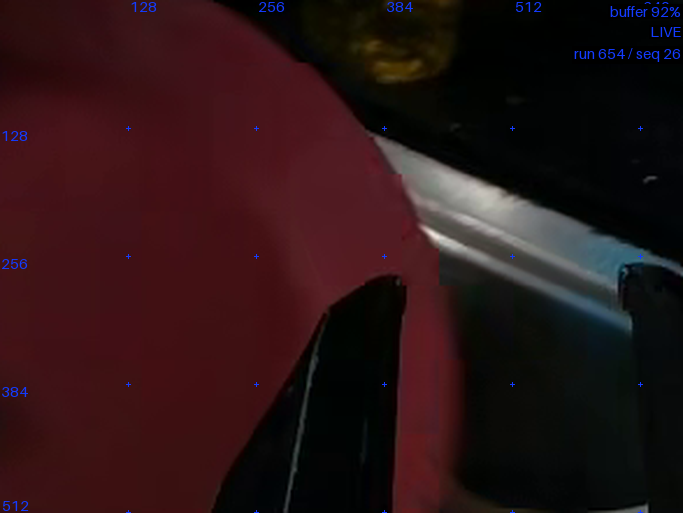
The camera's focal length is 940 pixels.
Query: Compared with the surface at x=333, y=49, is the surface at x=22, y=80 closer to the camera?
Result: Yes
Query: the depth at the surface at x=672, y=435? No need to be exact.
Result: About 88 mm from the camera.
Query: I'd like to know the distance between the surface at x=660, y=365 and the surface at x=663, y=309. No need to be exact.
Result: Estimated: 6 mm.
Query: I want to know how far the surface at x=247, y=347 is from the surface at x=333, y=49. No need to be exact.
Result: Roughly 202 mm in a straight line.
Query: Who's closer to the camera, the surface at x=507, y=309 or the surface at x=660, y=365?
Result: The surface at x=660, y=365, by the look of it.
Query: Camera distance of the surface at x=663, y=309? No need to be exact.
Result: I'd estimate 96 mm.
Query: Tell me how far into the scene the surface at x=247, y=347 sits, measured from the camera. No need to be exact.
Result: Close to 235 mm.
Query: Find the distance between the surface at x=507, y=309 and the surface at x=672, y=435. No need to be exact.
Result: I get 230 mm.
